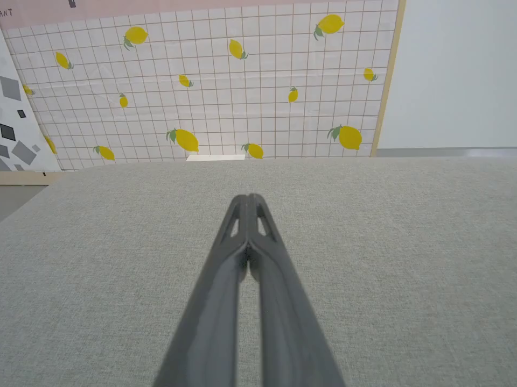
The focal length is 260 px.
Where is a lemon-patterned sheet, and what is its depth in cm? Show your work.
Location: (251, 81)
Edge pixels: (28, 95), (386, 77)
Size in pixels = √((386 − 28)² + (95 − 77)²) = 358 px
Actual size ≈ 126.2 cm
Depth = focal length × actual size / size in pixels = 260 × 126.2 / 358 = 91.7 cm
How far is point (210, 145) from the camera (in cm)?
100.3
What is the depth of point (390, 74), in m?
0.814
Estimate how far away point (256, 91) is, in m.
0.880
